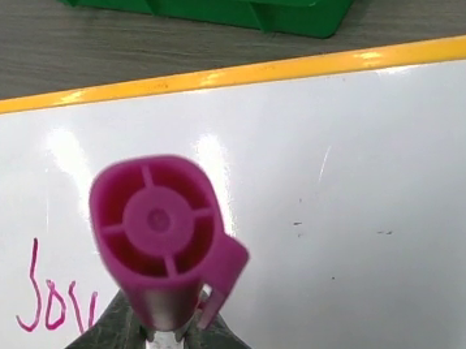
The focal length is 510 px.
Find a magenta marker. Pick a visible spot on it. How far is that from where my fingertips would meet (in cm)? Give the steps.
Where the fingertips would meet: pixel (165, 298), depth ≈ 14.9 cm
Magenta marker: pixel (165, 246), depth ≈ 5.4 cm
Ahead = object depth - fingertip depth = 5.4 - 14.9 = -9.5 cm
Right of the fingertips ≈ 0.2 cm
Down from the fingertips ≈ -1.7 cm
Distance = sqrt(ahead^2 + right^2 + down^2) = sqrt((-9.5)^2 + 0.2^2 + (-1.7)^2) = 9.7 cm
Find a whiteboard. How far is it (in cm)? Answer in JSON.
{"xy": [405, 203], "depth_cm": 14.2}
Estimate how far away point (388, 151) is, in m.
0.141
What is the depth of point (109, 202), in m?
0.054
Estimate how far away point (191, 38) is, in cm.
44.5
